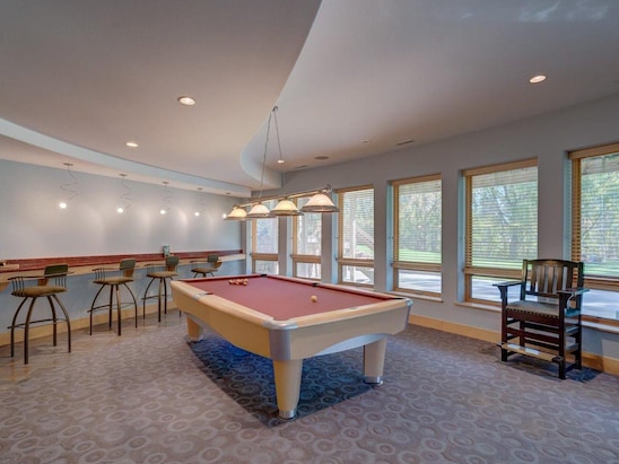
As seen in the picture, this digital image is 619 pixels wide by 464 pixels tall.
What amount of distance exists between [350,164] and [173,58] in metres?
4.32

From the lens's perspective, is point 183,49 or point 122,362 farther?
point 122,362

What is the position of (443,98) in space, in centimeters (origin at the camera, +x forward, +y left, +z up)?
(331, -138, 138)

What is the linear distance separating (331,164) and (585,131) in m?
3.83

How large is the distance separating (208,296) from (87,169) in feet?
11.3

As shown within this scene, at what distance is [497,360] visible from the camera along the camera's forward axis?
3618mm

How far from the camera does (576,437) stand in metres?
2.25

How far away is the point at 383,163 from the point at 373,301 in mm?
3252

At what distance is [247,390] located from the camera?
2914 millimetres

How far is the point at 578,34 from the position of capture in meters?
2.29

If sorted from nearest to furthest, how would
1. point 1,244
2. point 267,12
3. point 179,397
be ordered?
1. point 267,12
2. point 179,397
3. point 1,244

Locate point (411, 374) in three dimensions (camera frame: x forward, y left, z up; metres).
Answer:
(3.24, -1.03, -1.43)

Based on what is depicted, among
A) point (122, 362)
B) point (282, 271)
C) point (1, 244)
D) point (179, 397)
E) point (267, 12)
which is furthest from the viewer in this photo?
point (282, 271)

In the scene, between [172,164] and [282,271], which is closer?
[172,164]

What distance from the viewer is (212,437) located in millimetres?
2217

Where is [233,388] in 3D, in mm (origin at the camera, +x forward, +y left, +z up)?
(2929, 701, -1441)

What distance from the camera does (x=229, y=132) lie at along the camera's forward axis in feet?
11.9

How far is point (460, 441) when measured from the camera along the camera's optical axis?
2.18m

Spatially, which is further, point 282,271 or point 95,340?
point 282,271

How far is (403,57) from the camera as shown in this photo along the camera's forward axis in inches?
99.0

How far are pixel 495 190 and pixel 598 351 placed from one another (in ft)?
7.10

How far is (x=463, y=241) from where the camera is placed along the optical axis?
4717 mm

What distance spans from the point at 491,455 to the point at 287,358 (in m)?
1.43
